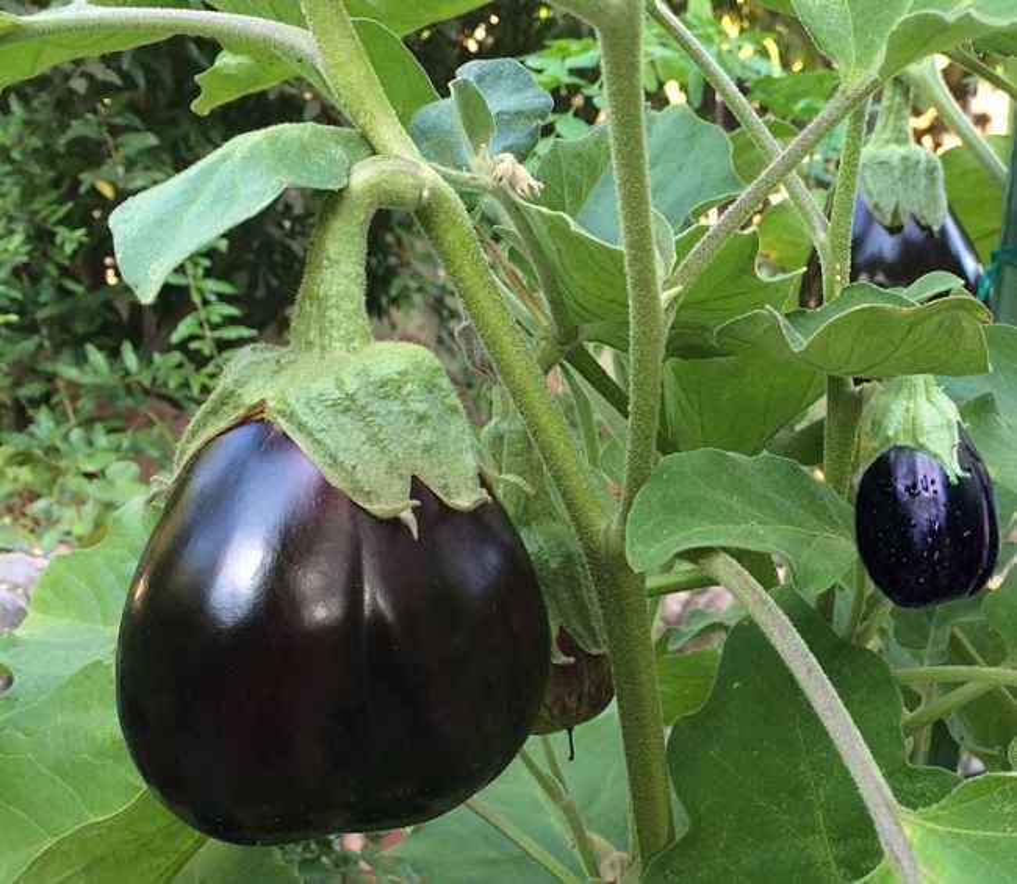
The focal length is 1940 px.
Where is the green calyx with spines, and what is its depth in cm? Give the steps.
Position in the image: (352, 373)
Endpoints: (330, 197), (374, 513)
Size in pixels = √((374 - 330)² + (513 - 197)²) = 319 px
Actual size ≈ 8.2 cm
Distance = focal length × actual size / size in pixels = 1940 × 8.2 / 319 = 49.9 cm
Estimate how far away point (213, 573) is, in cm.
47.1
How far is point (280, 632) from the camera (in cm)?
46.8
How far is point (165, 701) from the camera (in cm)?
47.7
